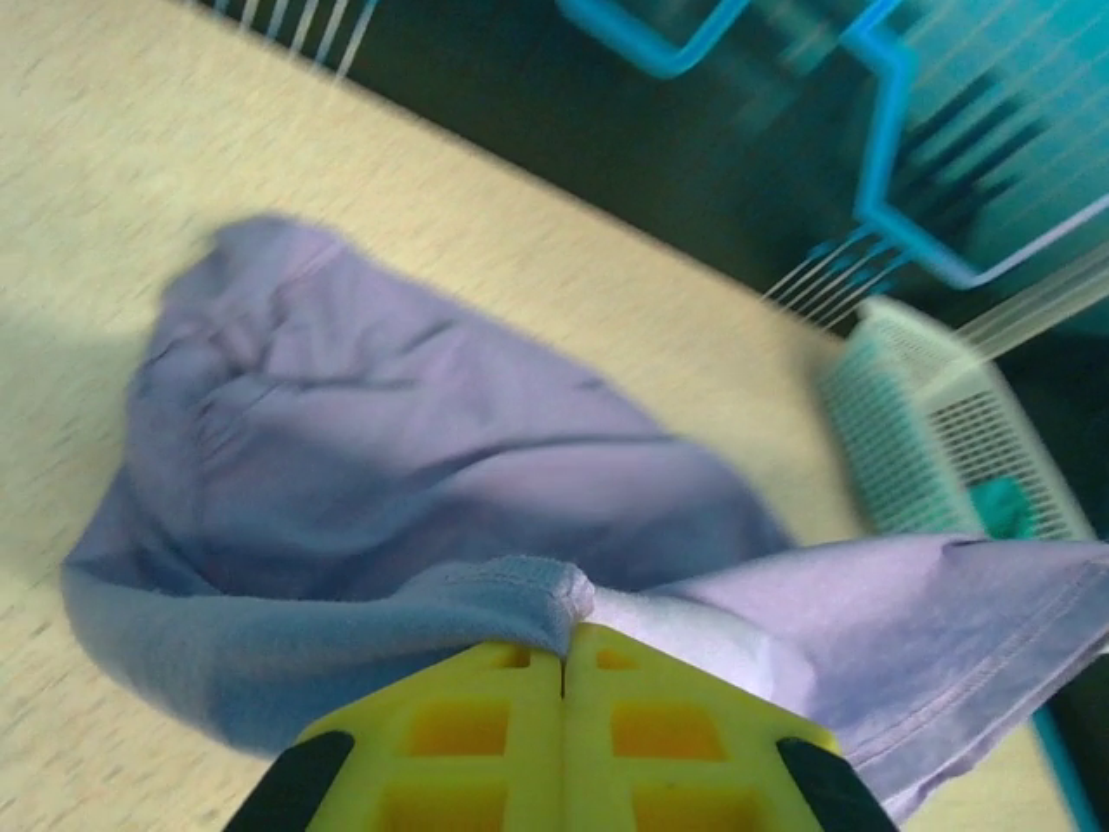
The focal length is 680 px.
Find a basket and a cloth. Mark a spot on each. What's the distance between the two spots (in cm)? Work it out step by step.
Basket: at (907, 397), depth ≈ 60.6 cm
Cloth: at (371, 484), depth ≈ 34.5 cm
Gap in the image plane ≈ 41.5 cm
Depth gap = 60.6 - 34.5 = 26.1 cm
Straight-line distance = √(gap in the image plane² + depth gap²) = √(41.5² + 26.1²) = 49.0 cm
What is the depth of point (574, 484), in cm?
42.2
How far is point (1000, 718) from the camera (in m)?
0.282
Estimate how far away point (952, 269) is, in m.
0.759
